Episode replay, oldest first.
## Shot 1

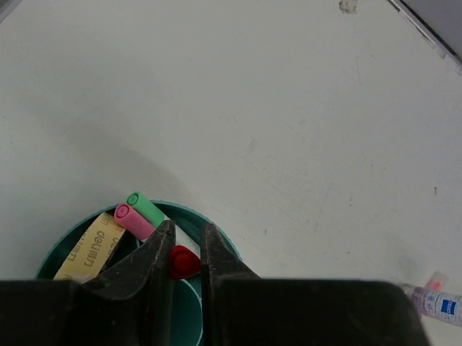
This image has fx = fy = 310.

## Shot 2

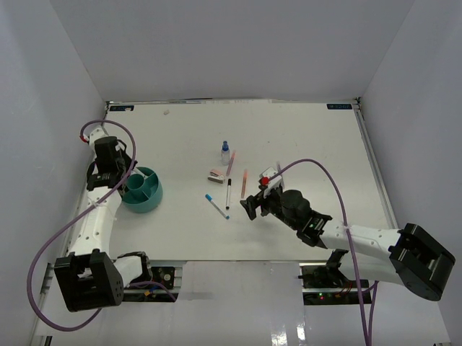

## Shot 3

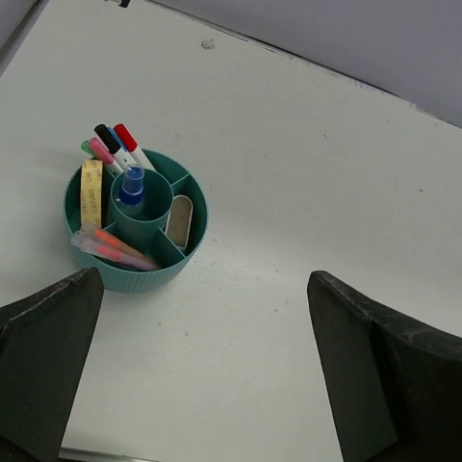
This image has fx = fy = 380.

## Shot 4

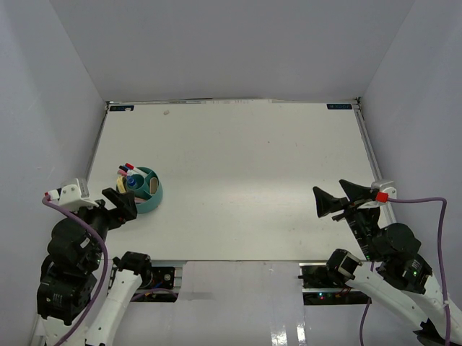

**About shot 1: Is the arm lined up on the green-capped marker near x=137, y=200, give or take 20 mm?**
no

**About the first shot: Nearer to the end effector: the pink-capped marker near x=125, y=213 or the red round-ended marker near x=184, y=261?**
The red round-ended marker is nearer.

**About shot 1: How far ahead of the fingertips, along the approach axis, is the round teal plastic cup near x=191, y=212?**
It's 46 mm.

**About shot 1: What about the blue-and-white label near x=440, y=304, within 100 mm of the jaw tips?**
no

